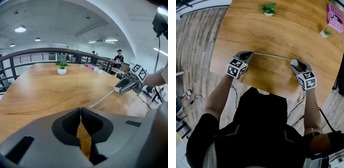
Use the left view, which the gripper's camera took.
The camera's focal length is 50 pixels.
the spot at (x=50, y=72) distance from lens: 0.33 m
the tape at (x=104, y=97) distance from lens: 0.22 m
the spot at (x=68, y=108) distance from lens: 0.14 m
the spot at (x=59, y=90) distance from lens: 0.20 m
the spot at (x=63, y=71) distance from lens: 0.32 m
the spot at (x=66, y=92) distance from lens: 0.20 m
